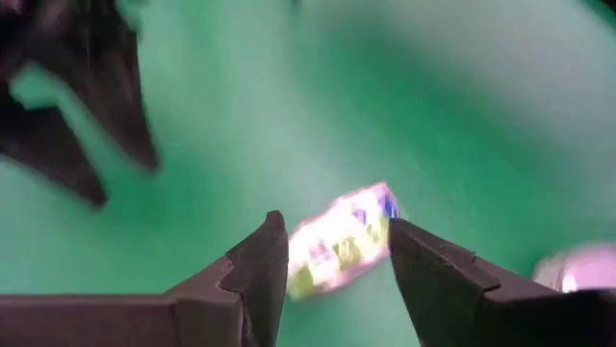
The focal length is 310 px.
Only counting the approach direction, the silver-lidded can is forward of the fingertip plane by 0.076 metres.
To bring the tool in line with the silver-lidded can, nudge it right.
